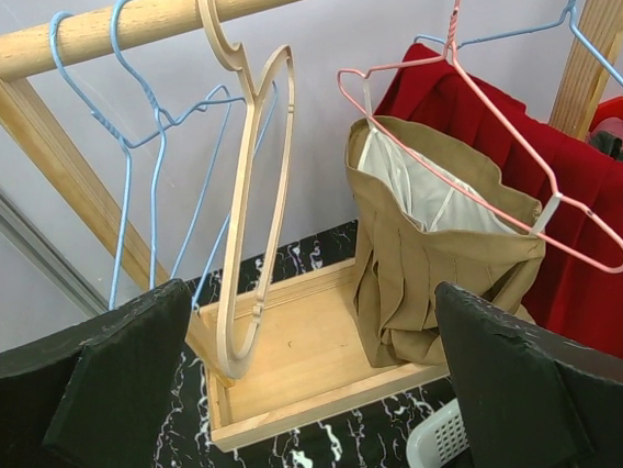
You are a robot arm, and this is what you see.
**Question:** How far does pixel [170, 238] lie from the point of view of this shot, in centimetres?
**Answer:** Pixel [170, 238] sits about 78.5 centimetres away.

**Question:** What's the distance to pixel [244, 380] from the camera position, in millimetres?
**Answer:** Roughly 699 millimetres from the viewpoint.

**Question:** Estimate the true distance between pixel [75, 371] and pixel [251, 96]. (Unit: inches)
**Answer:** That's roughly 12.2 inches.

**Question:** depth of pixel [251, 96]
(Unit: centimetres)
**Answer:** About 35.5 centimetres from the camera.

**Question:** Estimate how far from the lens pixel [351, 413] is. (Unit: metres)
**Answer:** I'd say 0.637 metres.

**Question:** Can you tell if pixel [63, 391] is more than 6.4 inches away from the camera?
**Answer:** no

